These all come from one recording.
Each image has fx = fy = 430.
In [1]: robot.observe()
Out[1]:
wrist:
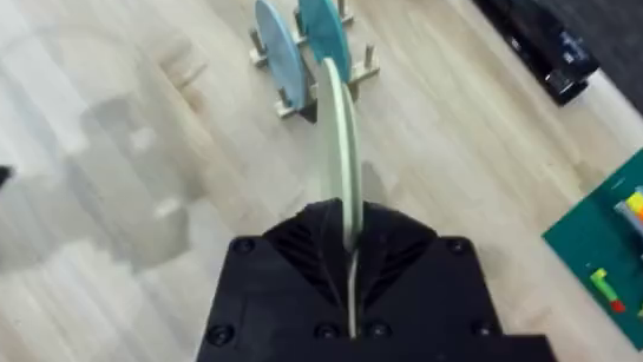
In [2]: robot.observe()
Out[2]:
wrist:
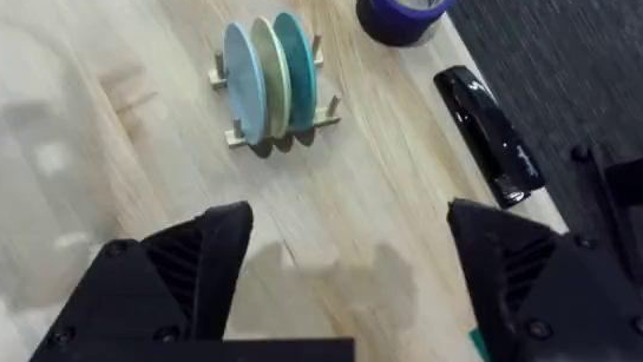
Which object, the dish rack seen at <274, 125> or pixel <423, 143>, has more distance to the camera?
Pixel <423, 143> is more distant.

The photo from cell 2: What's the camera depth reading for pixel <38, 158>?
About 43.8 cm from the camera.

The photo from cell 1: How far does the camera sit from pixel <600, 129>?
48.3 cm from the camera.

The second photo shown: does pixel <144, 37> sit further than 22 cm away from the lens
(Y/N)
Y

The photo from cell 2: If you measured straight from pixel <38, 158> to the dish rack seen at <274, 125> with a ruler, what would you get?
Around 23.4 cm, point to point.

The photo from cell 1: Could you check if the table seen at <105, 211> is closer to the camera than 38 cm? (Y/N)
N

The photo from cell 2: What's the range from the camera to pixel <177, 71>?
Close to 47.4 cm.

